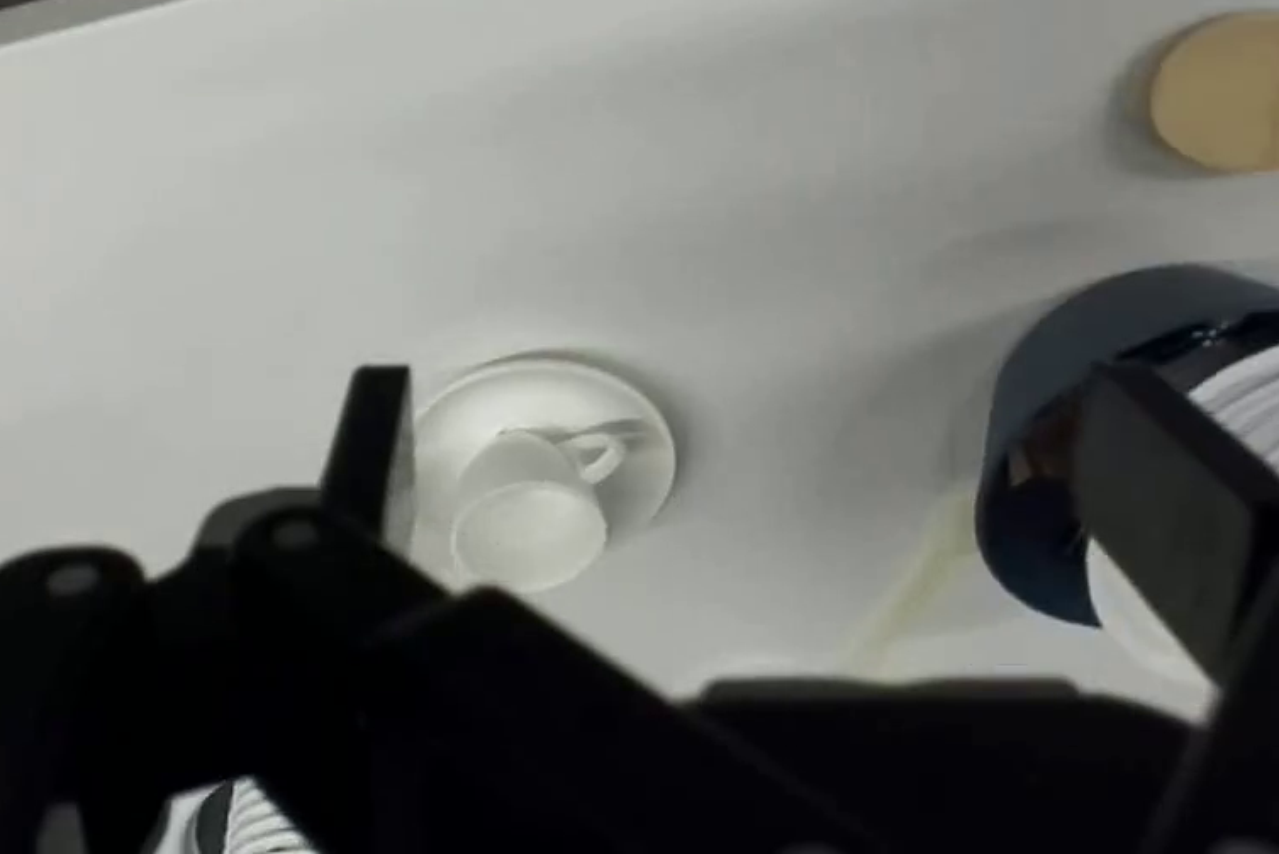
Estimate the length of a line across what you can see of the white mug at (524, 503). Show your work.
Physical size ≈ 6.7 cm
Endpoints: (455, 488), (606, 521)
Apparent size = sqrt((606 - 455)^2 + (521 - 488)^2) = 155 px
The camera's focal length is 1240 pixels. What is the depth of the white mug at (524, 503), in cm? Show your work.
Distance = focal length * physical size / apparent size = 1240 * 6.7 / 155 = 53.6 cm
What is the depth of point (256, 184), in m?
0.46
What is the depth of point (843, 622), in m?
0.62
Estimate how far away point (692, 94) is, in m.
0.45
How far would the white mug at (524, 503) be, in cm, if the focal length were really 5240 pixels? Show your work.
Distance = focal length * physical size / apparent size = 5240 * 6.7 / 155 = 226.5 cm
